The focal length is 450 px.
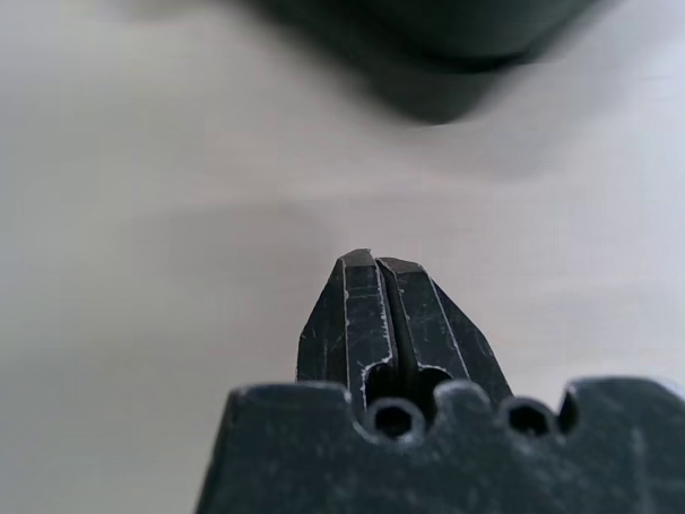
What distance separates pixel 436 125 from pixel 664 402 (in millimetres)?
94

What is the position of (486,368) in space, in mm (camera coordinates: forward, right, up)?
(64, 21, -16)

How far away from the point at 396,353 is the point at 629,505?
0.107 feet

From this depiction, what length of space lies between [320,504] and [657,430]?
0.134 feet

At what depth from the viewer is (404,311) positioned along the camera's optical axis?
0.072 meters

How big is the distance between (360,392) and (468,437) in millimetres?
15

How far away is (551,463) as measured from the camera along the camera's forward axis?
0.051 metres

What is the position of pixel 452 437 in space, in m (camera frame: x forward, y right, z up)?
(0.053, 0.013, -0.022)

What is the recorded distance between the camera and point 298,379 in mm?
67

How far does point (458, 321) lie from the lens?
7.3cm

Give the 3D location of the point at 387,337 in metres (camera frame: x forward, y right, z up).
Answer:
(0.068, 0.007, -0.012)

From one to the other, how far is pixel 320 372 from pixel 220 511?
24 millimetres

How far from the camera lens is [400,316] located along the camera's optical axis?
72mm

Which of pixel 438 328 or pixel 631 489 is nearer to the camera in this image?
pixel 631 489

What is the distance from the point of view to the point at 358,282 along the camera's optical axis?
0.255ft

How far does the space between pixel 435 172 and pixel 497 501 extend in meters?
0.093

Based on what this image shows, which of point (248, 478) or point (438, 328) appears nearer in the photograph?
point (248, 478)

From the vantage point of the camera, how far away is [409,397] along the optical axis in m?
0.066

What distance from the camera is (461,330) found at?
0.232 ft

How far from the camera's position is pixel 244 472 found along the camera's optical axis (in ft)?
0.161

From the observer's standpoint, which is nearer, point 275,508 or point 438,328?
point 275,508
